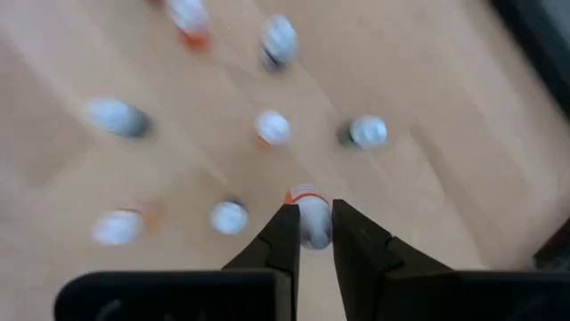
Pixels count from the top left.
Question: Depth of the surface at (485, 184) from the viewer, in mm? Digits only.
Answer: 220

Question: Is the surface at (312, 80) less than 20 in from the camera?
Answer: yes

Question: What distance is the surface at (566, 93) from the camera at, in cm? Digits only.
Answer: 22.4

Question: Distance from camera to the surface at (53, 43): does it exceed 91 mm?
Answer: yes

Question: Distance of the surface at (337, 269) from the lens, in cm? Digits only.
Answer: 9.3

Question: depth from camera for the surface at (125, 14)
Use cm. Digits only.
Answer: 18.7

